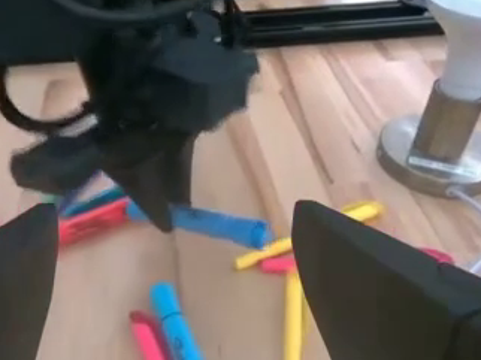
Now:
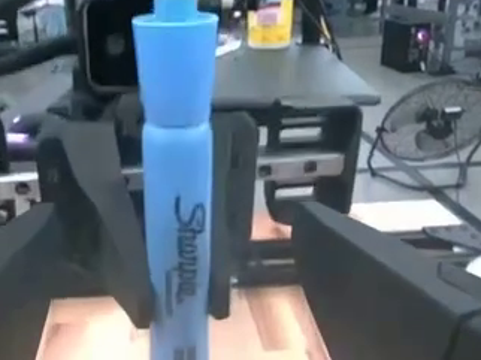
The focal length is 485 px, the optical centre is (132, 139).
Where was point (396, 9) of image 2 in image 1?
out of view
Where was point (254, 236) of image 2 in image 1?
[242, 9]
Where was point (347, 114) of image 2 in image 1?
moved
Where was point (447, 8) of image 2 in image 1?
out of view
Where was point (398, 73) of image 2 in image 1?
out of view
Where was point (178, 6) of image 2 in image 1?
out of view
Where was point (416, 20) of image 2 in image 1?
out of view
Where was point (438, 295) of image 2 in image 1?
on the gripper
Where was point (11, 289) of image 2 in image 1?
on the gripper
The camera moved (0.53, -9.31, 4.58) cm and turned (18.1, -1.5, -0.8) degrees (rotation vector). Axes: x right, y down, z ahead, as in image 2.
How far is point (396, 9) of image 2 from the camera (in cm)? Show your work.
In image 1: out of view, so can't triangulate
Depth by eye ≈ 467.8 cm
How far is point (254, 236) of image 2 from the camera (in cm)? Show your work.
In image 1: (242, 9)
Lens distortion: small
Corrected for the turn = (242, 9) rotated by (-18.1, 1.5, 0.8) degrees = (252, 167)
Parallax in y = 167 − 236 = -69 px
Pixels from centre = 167 − 139 = 28 px
Depth = (focal length × move down − pixels from centre × move ahead) / parallax = (485 × (-9.31) − 28 × 4.58) / (-69) = (-4515.35 − 128.24) / (-69) = -4643.59 / (-69) = 67.3 cm
